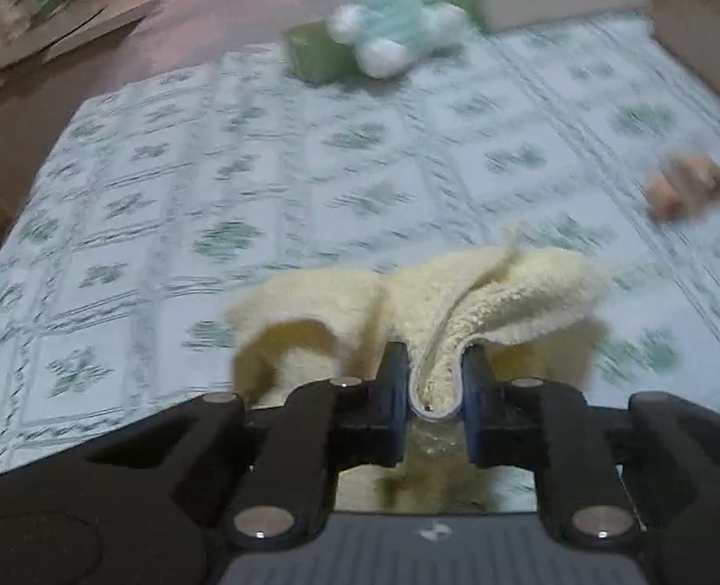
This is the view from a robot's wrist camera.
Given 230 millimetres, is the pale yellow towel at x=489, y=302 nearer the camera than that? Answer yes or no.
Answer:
Yes.
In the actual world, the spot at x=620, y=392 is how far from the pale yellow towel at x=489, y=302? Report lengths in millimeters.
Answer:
132 millimetres.
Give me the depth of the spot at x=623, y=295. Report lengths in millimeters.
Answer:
265 millimetres.
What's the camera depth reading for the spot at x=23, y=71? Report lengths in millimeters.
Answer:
1270 millimetres.
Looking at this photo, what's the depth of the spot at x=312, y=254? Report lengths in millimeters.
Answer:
351 millimetres.
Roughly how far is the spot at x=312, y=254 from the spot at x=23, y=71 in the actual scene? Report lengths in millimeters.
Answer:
1376 millimetres.
